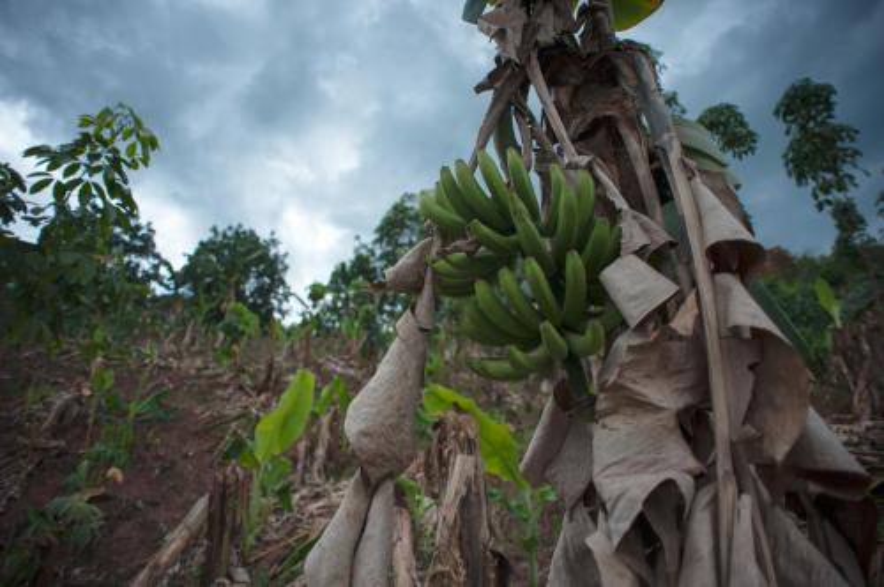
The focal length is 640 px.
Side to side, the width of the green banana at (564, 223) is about 39 millimeters.
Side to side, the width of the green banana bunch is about 350 millimeters.
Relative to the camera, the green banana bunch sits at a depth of 1127 millimeters.
